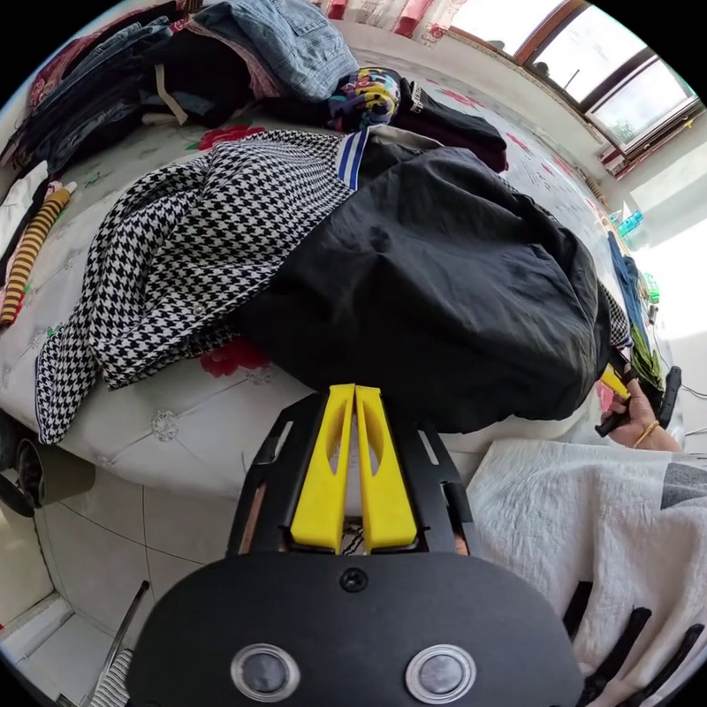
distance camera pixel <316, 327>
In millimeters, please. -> Its depth is about 187 millimeters.
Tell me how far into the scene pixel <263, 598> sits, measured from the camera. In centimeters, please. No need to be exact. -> 3 centimeters, roughly.
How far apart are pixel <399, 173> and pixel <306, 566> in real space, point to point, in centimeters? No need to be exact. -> Just about 36 centimeters.
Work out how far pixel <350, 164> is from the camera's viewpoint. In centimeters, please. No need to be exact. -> 31 centimeters, roughly.
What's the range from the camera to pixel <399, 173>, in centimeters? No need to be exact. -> Pixel <399, 173> sits about 26 centimeters away.
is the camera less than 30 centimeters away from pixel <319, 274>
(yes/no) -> yes
